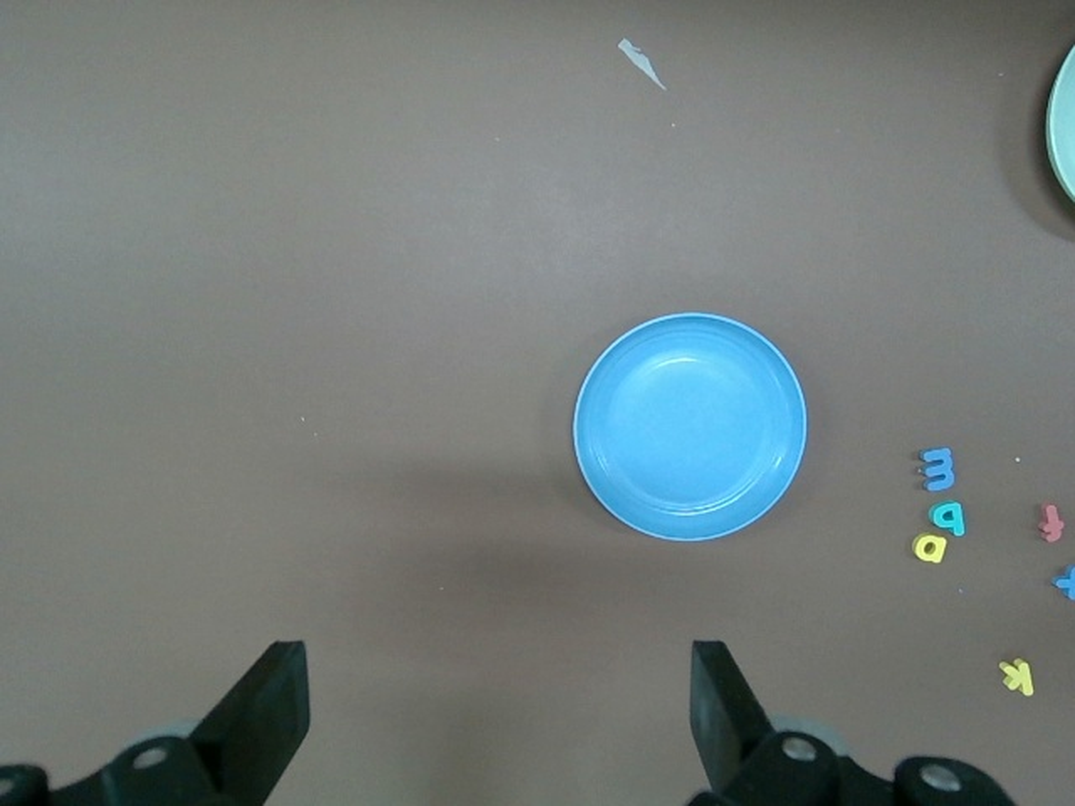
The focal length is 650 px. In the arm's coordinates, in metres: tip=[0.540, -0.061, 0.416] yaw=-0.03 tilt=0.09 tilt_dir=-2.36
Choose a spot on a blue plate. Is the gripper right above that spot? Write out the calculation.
Blue plate: pixel (692, 407)
Where the gripper would land: (559, 408)
Gap right in the picture ~ 0.116 m
Gap up in the picture ~ -0.001 m
Picture right, in the arm's axes = (cos(yaw), sin(yaw)) = (cos(-0.03), sin(-0.03)) = (1.000, -0.030)
Picture up, in the arm's axes = (-sin(yaw), cos(yaw)) = (0.030, 1.000)
Move = gap right * picture right + gap up * picture up = 0.116 * (1.000, -0.030) + (-0.001) * (0.030, 1.000) = (0.116, -0.004) m
Target = tip + move = (0.540, -0.061) + (0.116, -0.004) = (0.656, -0.065) m
Distance to move = sqrt(0.116**2 + (-0.004)**2) = 0.116 m
Lined up (within 0.02 m)? 0.116 >= 0.02, so no
